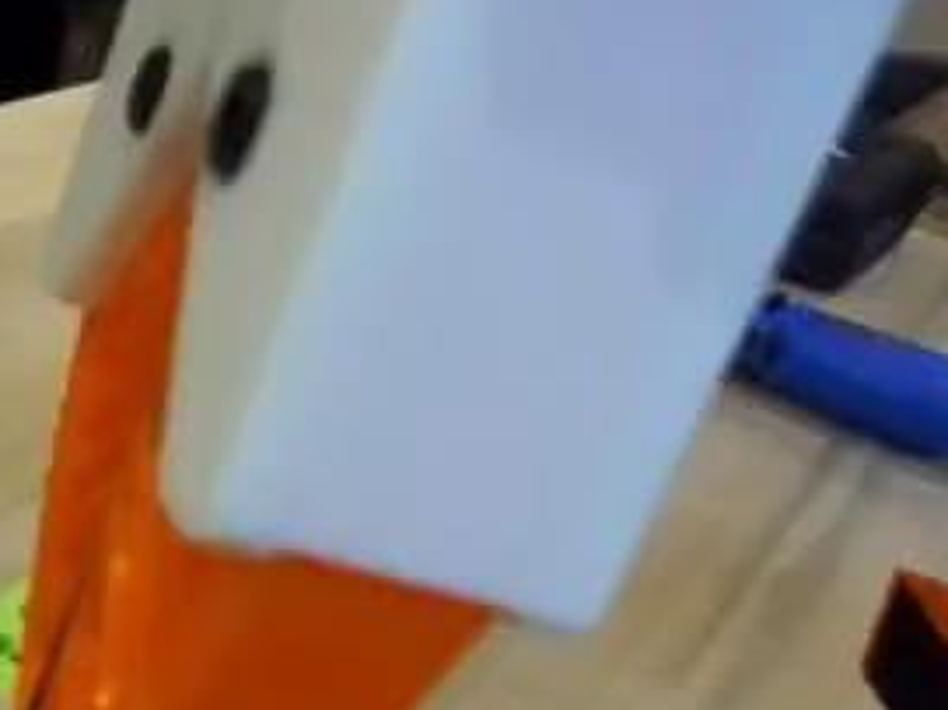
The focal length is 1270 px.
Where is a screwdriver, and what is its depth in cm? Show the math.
Pixel: (858, 375)
Edges: (879, 438), (915, 347)
Apparent size = √((915 - 879)² + (438 - 347)²) = 98 px
Real size ≈ 4.5 cm
Depth = focal length × real size / apparent size = 1270 × 4.5 / 98 = 58.3 cm
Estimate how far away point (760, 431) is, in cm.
60.1
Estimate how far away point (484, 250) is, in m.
0.092
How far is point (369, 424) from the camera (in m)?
0.095
